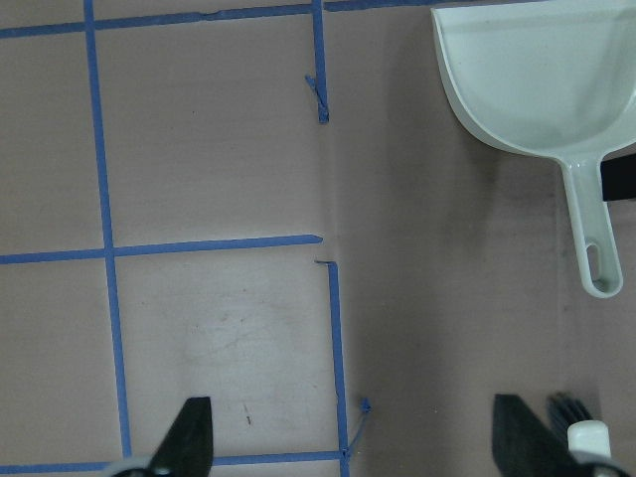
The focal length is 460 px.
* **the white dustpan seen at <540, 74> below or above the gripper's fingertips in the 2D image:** above
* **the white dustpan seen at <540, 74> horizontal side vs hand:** right
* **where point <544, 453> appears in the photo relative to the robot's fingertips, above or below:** below
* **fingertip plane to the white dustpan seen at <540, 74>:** 14 inches
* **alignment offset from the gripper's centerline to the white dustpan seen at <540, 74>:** 8 inches to the right; 8 inches up
